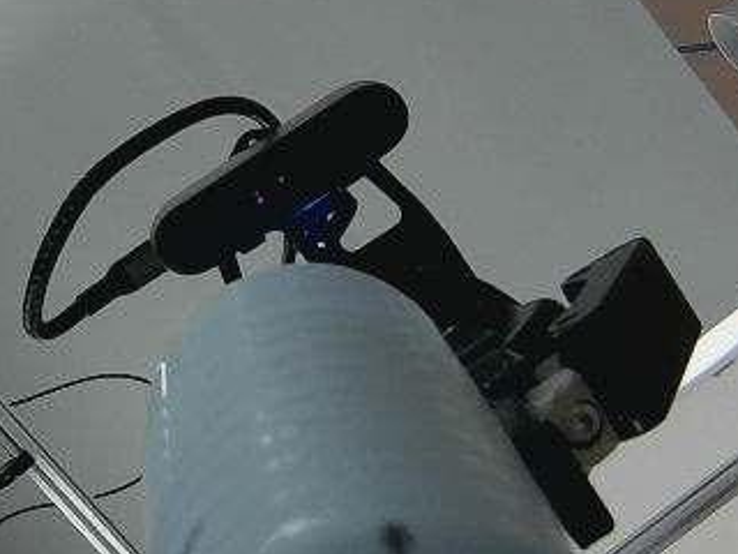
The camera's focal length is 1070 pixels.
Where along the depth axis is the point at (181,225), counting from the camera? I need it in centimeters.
31.4 cm.
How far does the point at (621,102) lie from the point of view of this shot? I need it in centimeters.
252.1 cm.
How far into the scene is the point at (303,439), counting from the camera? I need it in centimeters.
14.7 cm.
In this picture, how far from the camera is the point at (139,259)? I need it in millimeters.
330 mm.
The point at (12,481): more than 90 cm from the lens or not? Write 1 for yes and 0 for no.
1
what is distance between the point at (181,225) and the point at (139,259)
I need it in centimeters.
2.5 cm.
